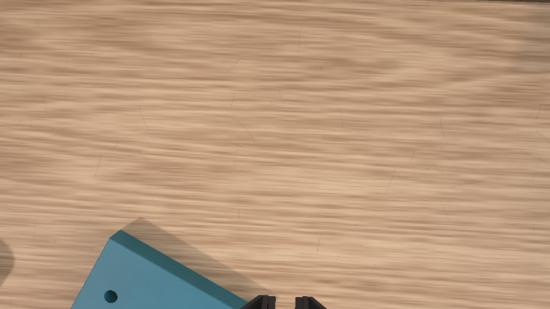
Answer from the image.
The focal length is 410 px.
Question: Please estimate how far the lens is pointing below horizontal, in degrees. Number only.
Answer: 82

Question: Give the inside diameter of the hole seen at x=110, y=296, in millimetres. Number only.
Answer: 9

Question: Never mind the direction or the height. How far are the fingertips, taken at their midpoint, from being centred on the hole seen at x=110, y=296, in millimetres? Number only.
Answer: 125

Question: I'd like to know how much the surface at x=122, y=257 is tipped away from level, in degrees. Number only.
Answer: 0

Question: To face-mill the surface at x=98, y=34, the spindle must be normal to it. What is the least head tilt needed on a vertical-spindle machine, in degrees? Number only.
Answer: 0

